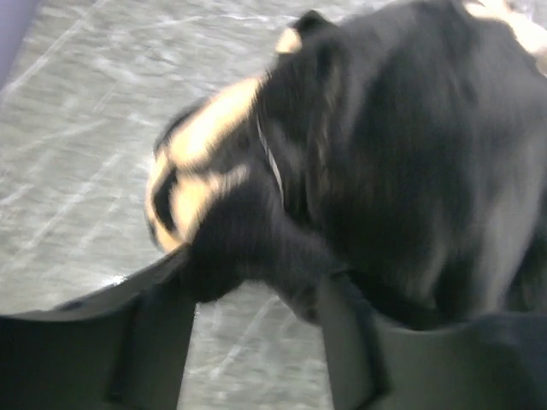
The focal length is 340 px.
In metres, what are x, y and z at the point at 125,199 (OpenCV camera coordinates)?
(-0.157, -0.008, 0.356)

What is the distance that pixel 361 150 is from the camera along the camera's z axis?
0.408ft

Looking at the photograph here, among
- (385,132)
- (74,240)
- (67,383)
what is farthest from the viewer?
(74,240)

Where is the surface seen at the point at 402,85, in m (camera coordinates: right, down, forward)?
(0.048, -0.045, 0.124)

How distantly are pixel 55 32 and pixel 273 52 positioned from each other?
0.236 meters

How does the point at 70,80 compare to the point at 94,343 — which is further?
the point at 70,80

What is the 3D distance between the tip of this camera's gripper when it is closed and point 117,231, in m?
0.258

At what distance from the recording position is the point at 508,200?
0.124 m

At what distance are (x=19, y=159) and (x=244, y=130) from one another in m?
0.327

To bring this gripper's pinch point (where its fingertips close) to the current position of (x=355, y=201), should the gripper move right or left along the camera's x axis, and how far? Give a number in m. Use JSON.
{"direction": "right", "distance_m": 0.037}

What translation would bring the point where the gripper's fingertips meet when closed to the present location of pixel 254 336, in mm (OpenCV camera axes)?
(-14, 125, 218)

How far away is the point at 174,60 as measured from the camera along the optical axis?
36.9 centimetres

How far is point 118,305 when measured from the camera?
0.076 meters

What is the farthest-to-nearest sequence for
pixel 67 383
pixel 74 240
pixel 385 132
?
pixel 74 240
pixel 385 132
pixel 67 383

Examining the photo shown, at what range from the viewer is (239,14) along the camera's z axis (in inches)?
14.98

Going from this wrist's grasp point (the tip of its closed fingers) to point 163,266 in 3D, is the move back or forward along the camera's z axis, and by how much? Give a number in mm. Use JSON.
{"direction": "back", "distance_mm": 41}

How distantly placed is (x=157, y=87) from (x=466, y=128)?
33.0 cm

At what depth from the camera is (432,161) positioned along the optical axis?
12.2cm

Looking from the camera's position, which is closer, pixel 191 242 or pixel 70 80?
pixel 191 242

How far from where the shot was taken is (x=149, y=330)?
0.283 feet

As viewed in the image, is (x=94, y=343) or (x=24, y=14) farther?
(x=24, y=14)

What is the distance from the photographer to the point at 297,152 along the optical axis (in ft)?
0.424

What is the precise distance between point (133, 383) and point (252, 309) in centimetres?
29.9

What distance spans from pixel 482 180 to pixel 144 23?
15.02 inches

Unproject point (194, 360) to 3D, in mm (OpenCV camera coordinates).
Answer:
(-84, 166, 358)

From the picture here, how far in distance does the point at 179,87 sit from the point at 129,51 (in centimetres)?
6.6

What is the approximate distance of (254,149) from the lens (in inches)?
5.27
